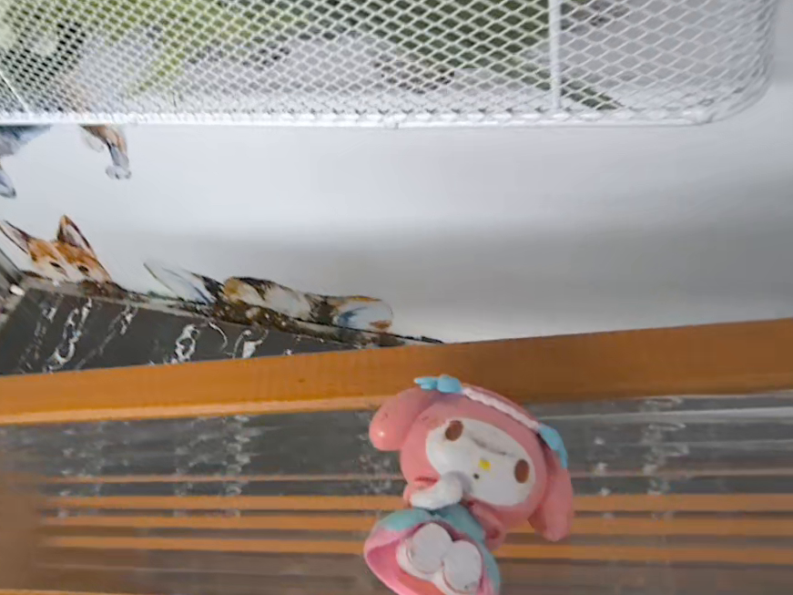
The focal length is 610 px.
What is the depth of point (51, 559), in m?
0.23
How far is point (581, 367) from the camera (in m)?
0.20
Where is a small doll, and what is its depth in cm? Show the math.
Pixel: (480, 458)
Opposite edges: (393, 590), (517, 405)
Size in the image = √((517 − 393)² + (590 − 405)²) = 223 px
True size ≈ 5.9 cm
Depth = focal length × true size ÷ size in the image = 610 × 5.9 ÷ 223 = 16.1 cm
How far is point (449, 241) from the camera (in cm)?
49.0
